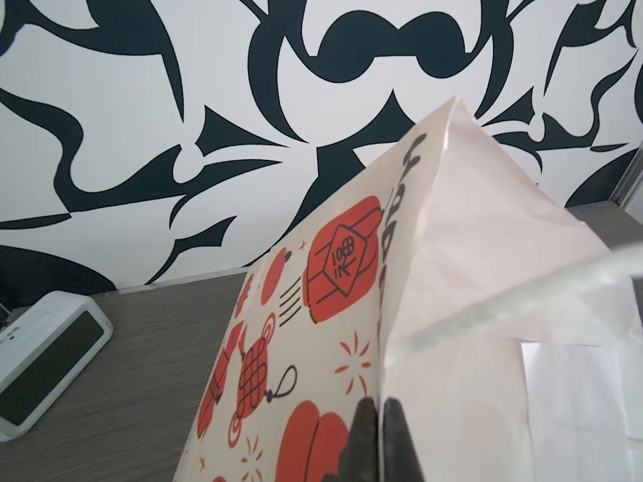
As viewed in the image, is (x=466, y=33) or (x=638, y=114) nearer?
(x=466, y=33)

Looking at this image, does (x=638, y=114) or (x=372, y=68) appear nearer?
(x=372, y=68)

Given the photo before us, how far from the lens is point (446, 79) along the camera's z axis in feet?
1.492

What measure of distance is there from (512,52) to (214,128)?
44.0cm

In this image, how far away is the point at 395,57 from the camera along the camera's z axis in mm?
425

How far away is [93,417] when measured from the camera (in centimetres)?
41.8

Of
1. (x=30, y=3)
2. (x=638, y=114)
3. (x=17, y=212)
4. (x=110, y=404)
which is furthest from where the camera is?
(x=638, y=114)

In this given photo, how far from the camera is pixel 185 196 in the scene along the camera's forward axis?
1.650ft

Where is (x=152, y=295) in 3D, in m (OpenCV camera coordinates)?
(-0.243, 0.075, 0.533)

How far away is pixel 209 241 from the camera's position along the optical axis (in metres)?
0.555

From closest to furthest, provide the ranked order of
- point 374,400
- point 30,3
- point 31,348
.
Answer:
point 374,400 → point 30,3 → point 31,348

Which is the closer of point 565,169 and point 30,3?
point 30,3

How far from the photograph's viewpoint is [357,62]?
422 mm

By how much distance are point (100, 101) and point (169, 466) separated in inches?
14.84

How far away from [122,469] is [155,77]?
39.2 cm

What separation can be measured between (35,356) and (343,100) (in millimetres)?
444

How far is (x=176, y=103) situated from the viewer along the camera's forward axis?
423 mm

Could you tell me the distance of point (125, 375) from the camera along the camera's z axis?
449mm

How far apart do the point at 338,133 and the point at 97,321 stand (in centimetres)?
38.7

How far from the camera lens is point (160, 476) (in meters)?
0.368

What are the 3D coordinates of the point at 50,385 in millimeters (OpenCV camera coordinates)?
(-293, 149, 421)

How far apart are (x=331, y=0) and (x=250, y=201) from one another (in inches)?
10.92

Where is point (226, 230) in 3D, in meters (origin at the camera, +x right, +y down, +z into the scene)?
(-0.144, -0.017, 0.549)
